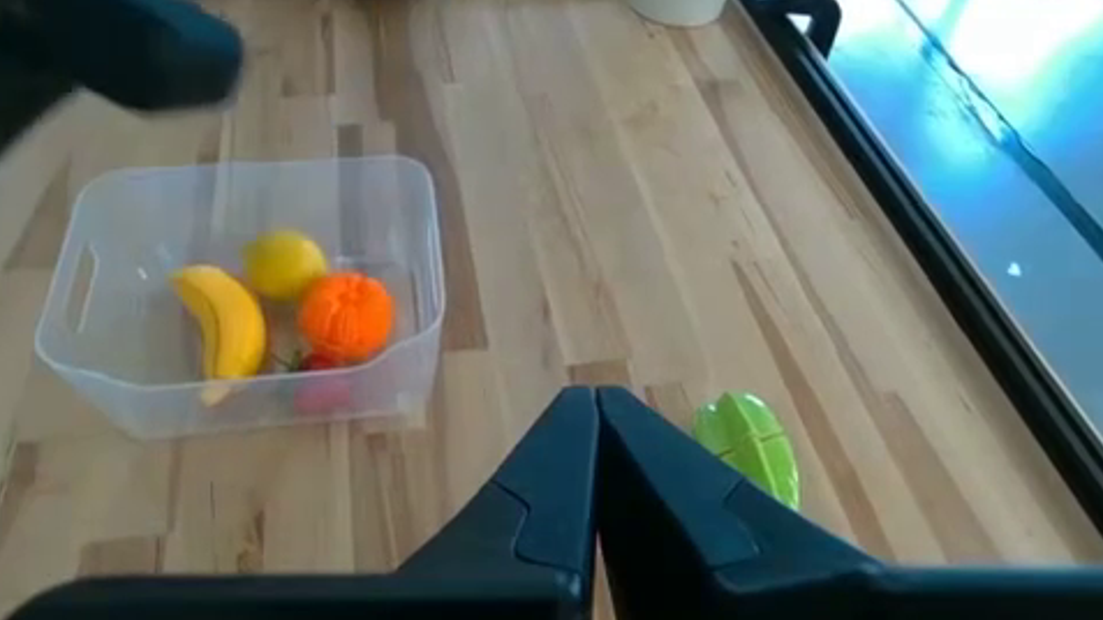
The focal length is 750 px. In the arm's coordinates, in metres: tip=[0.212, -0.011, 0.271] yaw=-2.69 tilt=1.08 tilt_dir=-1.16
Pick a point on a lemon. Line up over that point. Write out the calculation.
Lemon: pixel (287, 262)
Where the gripper would land: below the image
Gap right in the image ≈ -0.137 m
Gap up in the image ≈ 0.250 m
Image right, in the arm's axes = (cos(yaw), sin(yaw)) = (cos(-2.69), sin(-2.69)) = (-0.900, -0.436)
Image up, in the arm's axes = (-sin(yaw), cos(yaw)) = (0.436, -0.900)
Move = gap right * image right + gap up * image up = -0.137 * (-0.900, -0.436) + 0.250 * (0.436, -0.900) = (0.232, -0.165) m
Target = tip + move = (0.212, -0.011) + (0.232, -0.165) = (0.444, -0.176) m
Length of the move = sqrt(0.232^2 + (-0.165)^2) = 0.285 m
Already lined up (within 0.02 m)? 0.285 >= 0.02, so no
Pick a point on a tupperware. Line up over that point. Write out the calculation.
Tupperware: pixel (241, 322)
Where the gripper would land: below the image
Gap right in the image ≈ -0.155 m
Gap up in the image ≈ 0.207 m
Image right, in the arm's axes = (cos(yaw), sin(yaw)) = (cos(-2.69), sin(-2.69)) = (-0.900, -0.436)
Image up, in the arm's axes = (-sin(yaw), cos(yaw)) = (0.436, -0.900)
Move = gap right * image right + gap up * image up = -0.155 * (-0.900, -0.436) + 0.207 * (0.436, -0.900) = (0.230, -0.119) m
Target = tip + move = (0.212, -0.011) + (0.230, -0.119) = (0.442, -0.130) m
Length of the move = sqrt(0.230^2 + (-0.119)^2) = 0.259 m
Already lined up (within 0.02 m)? 0.259 >= 0.02, so no
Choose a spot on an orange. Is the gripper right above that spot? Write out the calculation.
Orange: pixel (348, 311)
Where the gripper would land: below the image
Gap right in the image ≈ -0.096 m
Gap up in the image ≈ 0.215 m
Image right, in the arm's axes = (cos(yaw), sin(yaw)) = (cos(-2.69), sin(-2.69)) = (-0.900, -0.436)
Image up, in the arm's axes = (-sin(yaw), cos(yaw)) = (0.436, -0.900)
Move = gap right * image right + gap up * image up = -0.096 * (-0.900, -0.436) + 0.215 * (0.436, -0.900) = (0.180, -0.152) m
Target = tip + move = (0.212, -0.011) + (0.180, -0.152) = (0.392, -0.163) m
Length of the move = sqrt(0.180^2 + (-0.152)^2) = 0.236 m
Lined up (within 0.02 m)? 0.236 >= 0.02, so no
